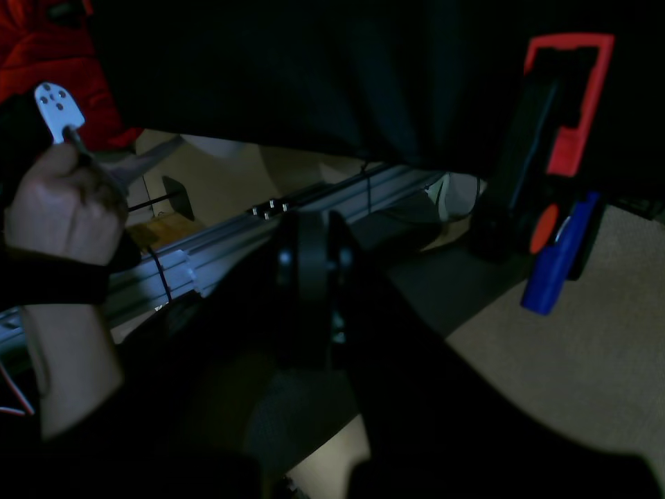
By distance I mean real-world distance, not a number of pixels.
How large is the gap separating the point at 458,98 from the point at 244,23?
190mm

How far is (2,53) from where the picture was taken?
0.803 metres

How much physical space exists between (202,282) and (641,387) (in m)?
1.046

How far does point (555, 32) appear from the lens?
0.499 feet

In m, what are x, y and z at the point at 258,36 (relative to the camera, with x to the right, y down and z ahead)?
(-0.056, -0.160, 0.280)

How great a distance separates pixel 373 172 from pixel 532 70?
0.435 meters

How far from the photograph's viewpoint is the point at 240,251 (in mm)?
468

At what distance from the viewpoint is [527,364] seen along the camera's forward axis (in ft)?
3.660

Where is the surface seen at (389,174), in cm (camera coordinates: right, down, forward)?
(8.8, -11.8, 59.8)

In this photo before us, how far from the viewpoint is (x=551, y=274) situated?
0.233m

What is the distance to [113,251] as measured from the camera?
30.3cm

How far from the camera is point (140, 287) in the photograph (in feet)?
1.352

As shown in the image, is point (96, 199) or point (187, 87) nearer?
point (96, 199)

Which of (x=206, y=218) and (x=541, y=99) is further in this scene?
(x=206, y=218)

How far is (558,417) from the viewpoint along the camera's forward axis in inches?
43.23

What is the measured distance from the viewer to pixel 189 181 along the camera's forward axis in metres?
2.444

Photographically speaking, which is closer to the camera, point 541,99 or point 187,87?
point 541,99

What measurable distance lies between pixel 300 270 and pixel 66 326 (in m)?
0.291

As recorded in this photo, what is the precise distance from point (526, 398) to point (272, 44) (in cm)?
123.3

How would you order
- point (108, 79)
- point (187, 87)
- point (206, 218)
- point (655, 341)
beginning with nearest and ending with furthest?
point (187, 87)
point (108, 79)
point (655, 341)
point (206, 218)

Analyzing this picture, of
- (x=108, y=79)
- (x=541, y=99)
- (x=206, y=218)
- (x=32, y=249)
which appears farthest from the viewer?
(x=206, y=218)

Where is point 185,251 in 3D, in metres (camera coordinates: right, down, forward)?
(-0.172, 0.003, 0.432)

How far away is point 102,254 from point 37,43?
834mm
